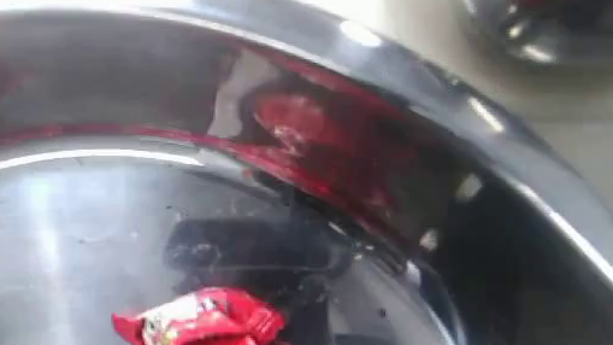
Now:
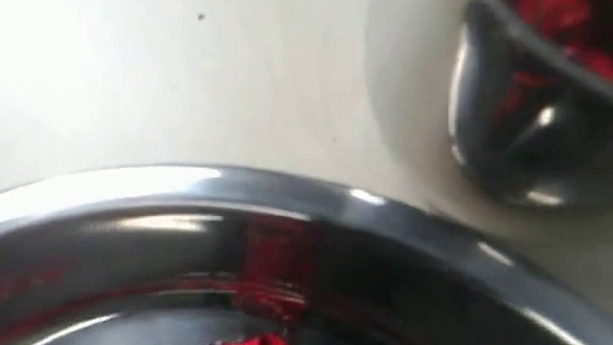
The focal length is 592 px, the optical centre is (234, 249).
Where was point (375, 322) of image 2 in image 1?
[341, 190]
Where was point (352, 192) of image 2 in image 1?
[346, 29]
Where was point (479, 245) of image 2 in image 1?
[472, 104]
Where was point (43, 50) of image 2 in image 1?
out of view
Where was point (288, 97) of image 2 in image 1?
out of view
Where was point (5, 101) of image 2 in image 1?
out of view
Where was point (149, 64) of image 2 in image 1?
out of view
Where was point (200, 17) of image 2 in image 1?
out of view
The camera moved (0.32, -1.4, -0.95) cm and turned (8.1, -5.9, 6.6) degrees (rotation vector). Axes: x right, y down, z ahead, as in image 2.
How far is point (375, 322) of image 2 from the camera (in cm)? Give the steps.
Match in image 1: (341, 190)
Lens distortion: small
With the camera's turn undone = (341, 190) rotated by (-8.1, 5.9, -6.6) degrees = (402, 258)
Shift in y = 258 - 322 = -64 px
Pixels from centre = 258 - 249 = 9 px
Depth = (focal length * move down - pixels from centre * move ahead) / shift = (592 * (-1.4) - 9 * (-0.95)) / (-64) = (-828.8 - (-8.55)) / (-64) = -820.25 / (-64) = 12.8 cm
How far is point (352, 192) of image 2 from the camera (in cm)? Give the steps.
Match in image 1: (346, 29)
Lens distortion: small
With the camera's turn undone = (346, 29) rotated by (-8.1, 5.9, -6.6) degrees = (383, 102)
Shift in y = 102 - 192 = -90 px
Pixels from centre = 102 - 249 = -147 px
Depth = (focal length * move down - pixels from centre * move ahead) / shift = (592 * (-1.4) - (-147) * (-0.95)) / (-90) = (-828.8 - 139.65) / (-90) = -968.45 / (-90) = 10.8 cm
